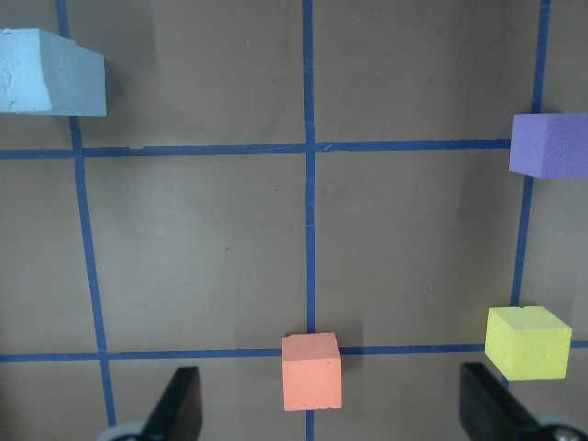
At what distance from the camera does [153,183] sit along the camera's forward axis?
454 mm

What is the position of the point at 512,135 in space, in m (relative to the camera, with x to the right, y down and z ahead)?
(0.223, -0.086, 0.445)

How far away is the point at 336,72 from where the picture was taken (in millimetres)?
431

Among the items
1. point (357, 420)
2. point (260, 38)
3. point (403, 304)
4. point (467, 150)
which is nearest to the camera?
point (260, 38)

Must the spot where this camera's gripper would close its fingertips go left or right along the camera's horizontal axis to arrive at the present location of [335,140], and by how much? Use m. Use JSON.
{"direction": "right", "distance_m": 0.027}

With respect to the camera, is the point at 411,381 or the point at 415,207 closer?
the point at 415,207

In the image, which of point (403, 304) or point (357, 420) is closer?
point (403, 304)

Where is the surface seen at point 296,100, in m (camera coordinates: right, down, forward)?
(-0.003, -0.120, 0.436)

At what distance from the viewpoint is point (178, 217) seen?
46.2 centimetres

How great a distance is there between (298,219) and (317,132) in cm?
9.5

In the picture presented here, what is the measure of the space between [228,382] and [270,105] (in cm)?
32.7

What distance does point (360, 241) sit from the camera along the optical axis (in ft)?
1.546

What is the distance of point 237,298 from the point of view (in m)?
0.484

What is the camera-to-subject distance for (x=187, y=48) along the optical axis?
16.68 inches

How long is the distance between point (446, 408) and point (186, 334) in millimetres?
329

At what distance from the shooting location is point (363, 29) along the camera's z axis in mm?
422

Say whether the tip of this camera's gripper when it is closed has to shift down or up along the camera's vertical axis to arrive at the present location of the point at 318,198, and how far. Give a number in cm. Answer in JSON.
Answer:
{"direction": "up", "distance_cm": 8.0}

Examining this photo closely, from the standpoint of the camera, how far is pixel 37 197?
0.456 metres

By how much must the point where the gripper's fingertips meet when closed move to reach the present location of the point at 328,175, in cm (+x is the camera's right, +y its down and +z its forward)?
(2.0, -10.5, 29.5)

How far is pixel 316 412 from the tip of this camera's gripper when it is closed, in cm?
40.2

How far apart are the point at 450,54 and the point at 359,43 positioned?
9.3cm

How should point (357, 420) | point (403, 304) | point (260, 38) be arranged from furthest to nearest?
point (357, 420) → point (403, 304) → point (260, 38)

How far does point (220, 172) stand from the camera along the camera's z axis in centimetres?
45.2

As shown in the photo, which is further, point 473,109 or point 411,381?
point 411,381

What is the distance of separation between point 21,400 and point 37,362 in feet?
0.191

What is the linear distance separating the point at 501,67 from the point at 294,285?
0.316 meters

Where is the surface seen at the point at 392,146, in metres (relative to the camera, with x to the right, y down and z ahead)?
(0.098, -0.075, 0.448)
